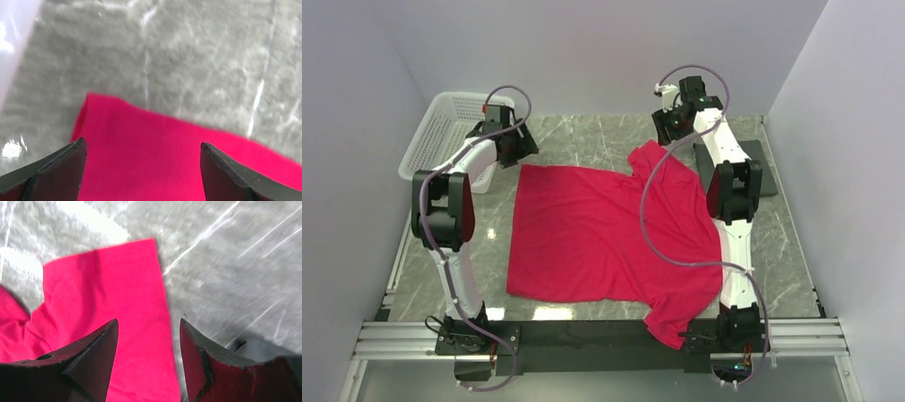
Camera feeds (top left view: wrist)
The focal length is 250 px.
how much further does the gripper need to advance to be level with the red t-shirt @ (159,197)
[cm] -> Looks like 1.3 cm.
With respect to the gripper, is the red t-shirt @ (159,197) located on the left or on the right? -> Right, no doubt.
